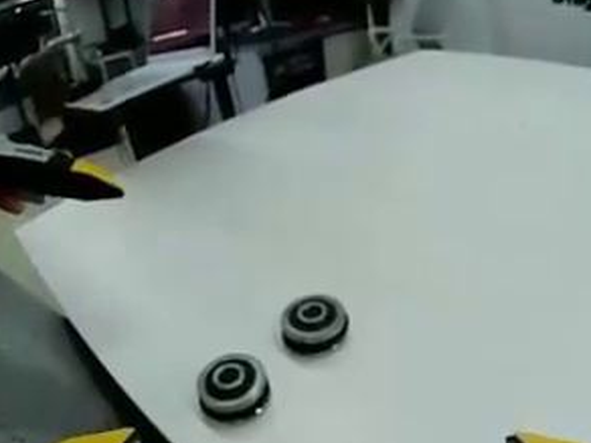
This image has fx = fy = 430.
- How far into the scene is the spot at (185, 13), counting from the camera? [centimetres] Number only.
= 78.7
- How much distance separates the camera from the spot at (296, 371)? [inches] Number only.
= 10.0
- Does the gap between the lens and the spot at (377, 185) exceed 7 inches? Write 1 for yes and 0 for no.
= 1
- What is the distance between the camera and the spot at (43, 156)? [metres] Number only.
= 0.285
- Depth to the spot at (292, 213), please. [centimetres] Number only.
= 42.8
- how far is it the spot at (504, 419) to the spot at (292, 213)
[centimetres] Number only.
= 28.6
